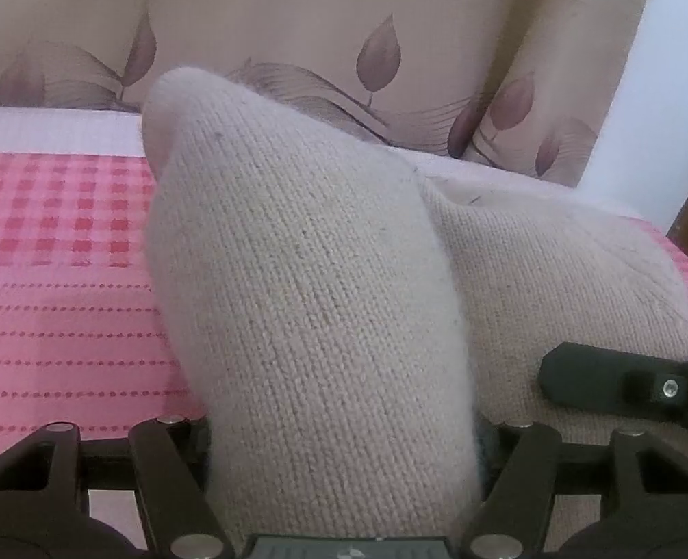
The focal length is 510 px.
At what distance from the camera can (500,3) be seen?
51.4 centimetres

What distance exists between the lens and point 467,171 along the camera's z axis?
0.600 meters

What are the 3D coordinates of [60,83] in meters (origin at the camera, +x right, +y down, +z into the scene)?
(-0.266, -0.183, 0.404)

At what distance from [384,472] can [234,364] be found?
3.6 cm

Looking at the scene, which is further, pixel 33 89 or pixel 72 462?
pixel 33 89

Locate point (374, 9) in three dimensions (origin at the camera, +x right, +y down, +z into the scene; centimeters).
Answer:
(3.1, -27.8, 47.9)

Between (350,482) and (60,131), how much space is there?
0.429m

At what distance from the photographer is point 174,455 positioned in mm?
87

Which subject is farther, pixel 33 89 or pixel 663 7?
pixel 663 7

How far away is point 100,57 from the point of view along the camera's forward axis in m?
0.403

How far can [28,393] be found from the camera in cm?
19.3

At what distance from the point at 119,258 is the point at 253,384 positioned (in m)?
0.222

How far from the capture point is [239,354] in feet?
0.330

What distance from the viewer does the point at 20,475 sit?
0.075 m

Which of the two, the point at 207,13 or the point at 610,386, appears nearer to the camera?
the point at 610,386

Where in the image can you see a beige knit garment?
(328, 315)

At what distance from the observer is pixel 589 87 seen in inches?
24.92
